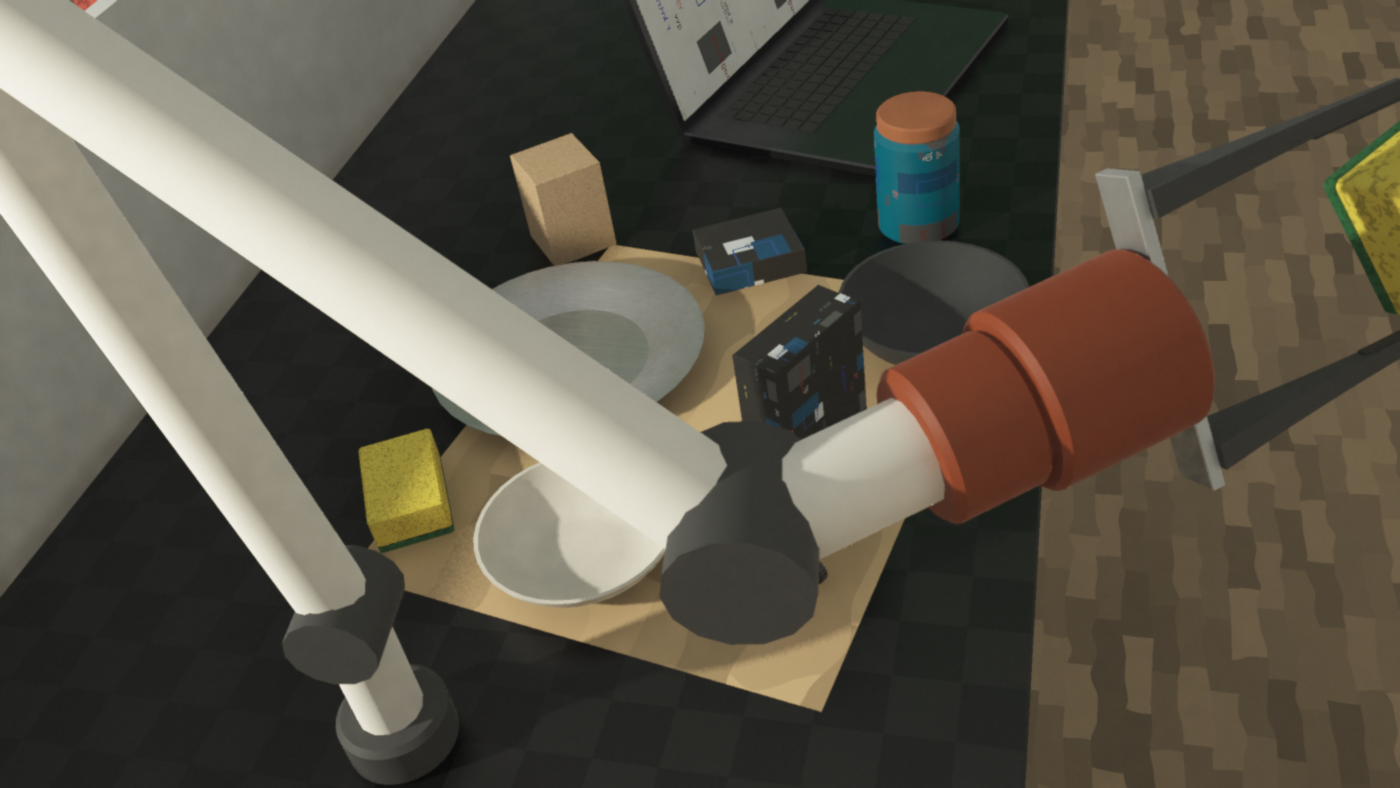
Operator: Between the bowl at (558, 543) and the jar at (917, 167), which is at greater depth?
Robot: It's the jar.
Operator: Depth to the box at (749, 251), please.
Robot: Close to 1144 mm.
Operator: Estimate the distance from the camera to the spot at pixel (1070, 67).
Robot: About 2933 mm from the camera.
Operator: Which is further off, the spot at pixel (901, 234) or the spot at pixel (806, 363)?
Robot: The spot at pixel (901, 234) lies farther out.
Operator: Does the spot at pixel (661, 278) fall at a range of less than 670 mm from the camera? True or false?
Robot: False.
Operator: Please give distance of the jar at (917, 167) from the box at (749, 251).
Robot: I'd say 162 mm.
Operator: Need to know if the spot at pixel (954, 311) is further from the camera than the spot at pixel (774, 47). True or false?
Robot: False.
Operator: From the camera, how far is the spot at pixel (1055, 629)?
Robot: It's about 1778 mm away.
